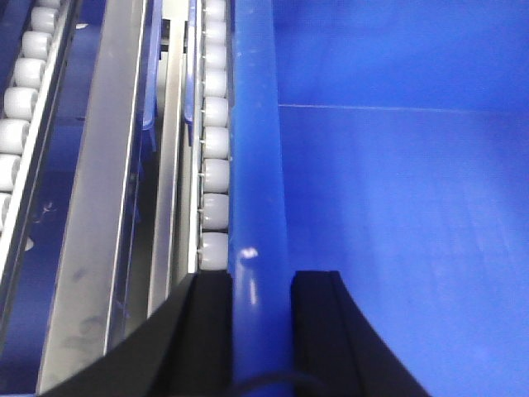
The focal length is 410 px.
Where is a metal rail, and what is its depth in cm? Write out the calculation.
Position in the image: (107, 208)
Endpoints: (72, 192), (123, 201)
Apparent size = sqrt((123 - 72)^2 + (201 - 192)^2) = 52 px
Physical size ≈ 3.8 cm
Depth = focal length * physical size / apparent size = 410 * 3.8 / 52 = 30.0 cm
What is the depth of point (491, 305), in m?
0.286
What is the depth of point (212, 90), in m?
0.374
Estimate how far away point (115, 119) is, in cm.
34.0
